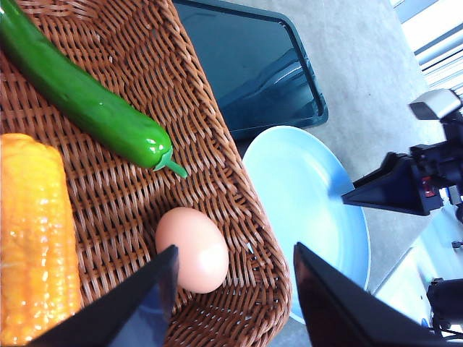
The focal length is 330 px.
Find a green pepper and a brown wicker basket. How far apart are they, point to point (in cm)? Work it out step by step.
Green pepper: pixel (87, 100), depth ≈ 20.7 cm
Brown wicker basket: pixel (216, 144), depth ≈ 23.8 cm
Offset across the image ≈ 8.2 cm
Depth offset = 23.8 − 20.7 = 3.1 cm
Distance = √(offset across the image² + depth offset²) = √(8.2² + 3.1²) = 8.8 cm
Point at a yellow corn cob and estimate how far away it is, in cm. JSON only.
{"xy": [32, 231], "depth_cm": 14.8}
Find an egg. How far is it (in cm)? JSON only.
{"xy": [192, 250], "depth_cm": 20.8}
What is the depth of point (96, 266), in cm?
20.5
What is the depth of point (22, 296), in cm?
13.9
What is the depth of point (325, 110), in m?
0.46
